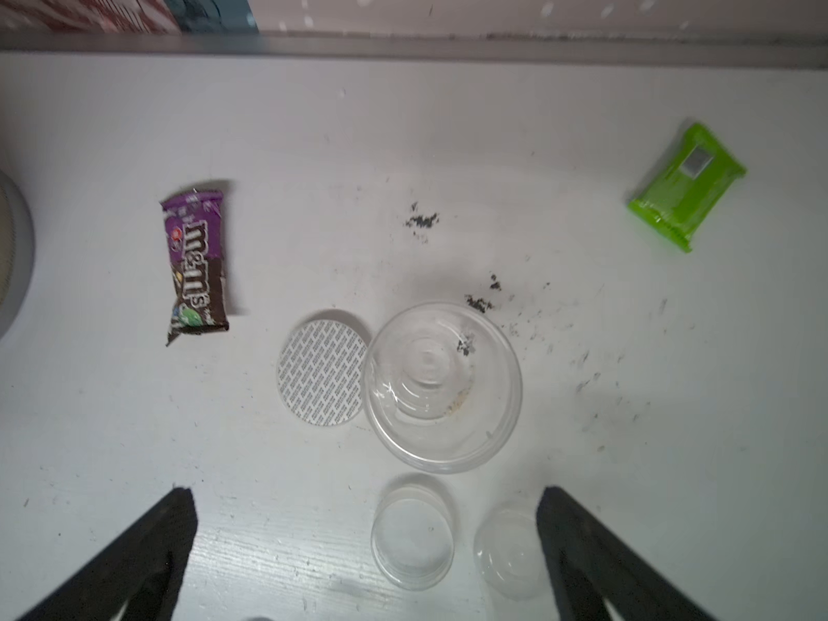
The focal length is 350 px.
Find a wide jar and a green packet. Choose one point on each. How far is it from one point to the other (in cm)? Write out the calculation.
Wide jar: at (442, 386), depth ≈ 29.1 cm
Green packet: at (686, 186), depth ≈ 27.0 cm
Gap across the image ≈ 23.8 cm
Depth gap = 29.1 - 27.0 = 2.1 cm
Total distance = √(gap across the image² + depth gap²) = √(23.8² + 2.1²) = 23.9 cm
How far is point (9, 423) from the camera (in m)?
0.332
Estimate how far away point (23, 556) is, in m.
0.318
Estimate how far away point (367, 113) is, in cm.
32.0
